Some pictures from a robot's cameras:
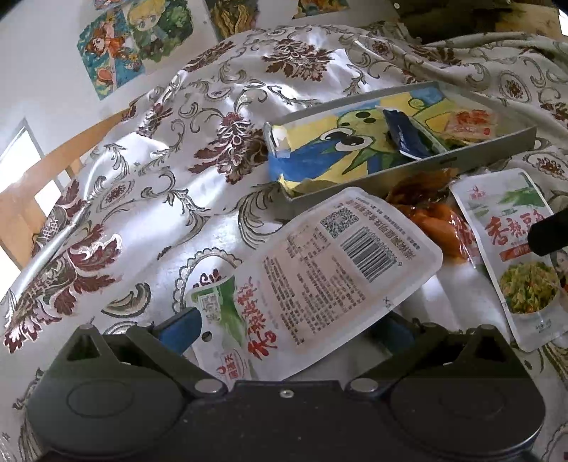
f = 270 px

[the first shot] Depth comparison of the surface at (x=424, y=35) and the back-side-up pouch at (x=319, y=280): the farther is the surface at (x=424, y=35).
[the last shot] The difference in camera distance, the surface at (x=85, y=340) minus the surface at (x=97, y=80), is -68.2cm.
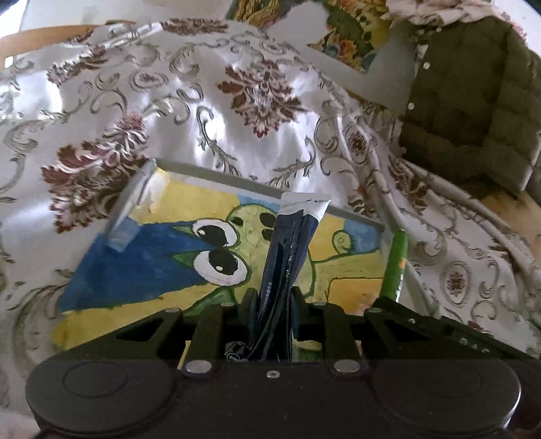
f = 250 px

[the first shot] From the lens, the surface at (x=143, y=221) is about 26.0cm away.
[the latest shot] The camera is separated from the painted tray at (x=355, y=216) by 36.9cm.
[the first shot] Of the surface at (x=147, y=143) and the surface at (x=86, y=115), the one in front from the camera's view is the surface at (x=147, y=143).
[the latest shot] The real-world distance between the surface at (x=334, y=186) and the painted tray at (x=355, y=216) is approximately 6.6cm.
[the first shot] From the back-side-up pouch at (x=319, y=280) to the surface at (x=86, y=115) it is 129.5cm.
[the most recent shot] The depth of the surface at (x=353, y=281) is 30.9cm.
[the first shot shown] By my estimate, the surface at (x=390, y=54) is 43.8cm from the camera.
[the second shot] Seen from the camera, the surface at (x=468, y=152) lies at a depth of 46.5cm.
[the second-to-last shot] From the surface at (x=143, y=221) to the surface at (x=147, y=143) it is 28.0cm.
